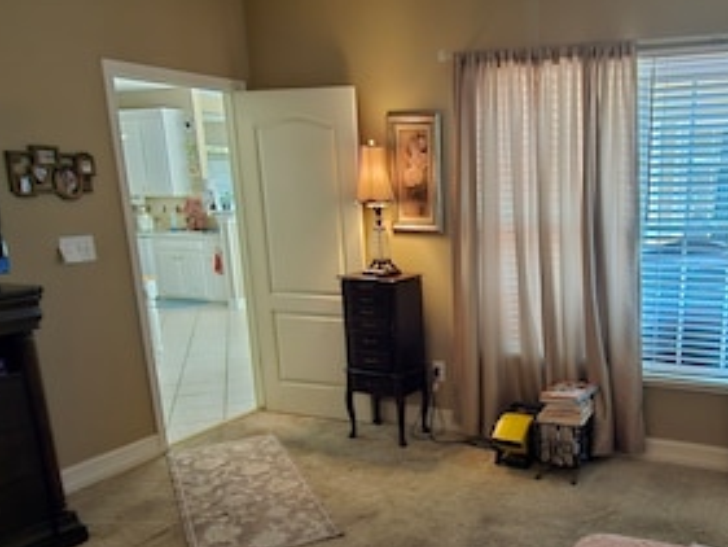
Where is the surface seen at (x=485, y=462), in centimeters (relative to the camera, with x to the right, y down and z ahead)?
(72, 110, 364)

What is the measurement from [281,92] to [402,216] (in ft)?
3.63

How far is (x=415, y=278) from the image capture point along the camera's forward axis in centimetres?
409

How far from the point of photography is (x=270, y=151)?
466cm

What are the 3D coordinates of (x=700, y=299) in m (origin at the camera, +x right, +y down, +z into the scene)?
(1.81, 0.12, 3.18)

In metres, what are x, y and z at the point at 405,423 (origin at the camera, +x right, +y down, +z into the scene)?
(0.30, 0.98, 4.22)

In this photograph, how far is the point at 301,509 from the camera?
3.33 m

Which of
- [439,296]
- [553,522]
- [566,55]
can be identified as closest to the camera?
[553,522]

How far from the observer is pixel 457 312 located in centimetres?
399

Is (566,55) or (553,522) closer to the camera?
(553,522)

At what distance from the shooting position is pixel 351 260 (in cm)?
442

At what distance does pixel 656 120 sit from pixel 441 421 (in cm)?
226

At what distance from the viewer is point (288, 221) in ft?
15.2

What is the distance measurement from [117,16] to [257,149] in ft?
3.25

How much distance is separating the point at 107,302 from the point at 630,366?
288 cm

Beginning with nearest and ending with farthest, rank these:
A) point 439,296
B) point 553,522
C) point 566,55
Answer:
point 553,522, point 566,55, point 439,296

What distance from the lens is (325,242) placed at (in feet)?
14.8

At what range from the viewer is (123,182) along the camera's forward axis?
163 inches

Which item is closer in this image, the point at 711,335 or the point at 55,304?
the point at 711,335

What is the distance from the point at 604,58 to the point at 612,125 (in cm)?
33

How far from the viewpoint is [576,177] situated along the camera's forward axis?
3.40 meters

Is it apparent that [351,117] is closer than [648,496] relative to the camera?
No

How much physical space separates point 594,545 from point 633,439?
6.30ft
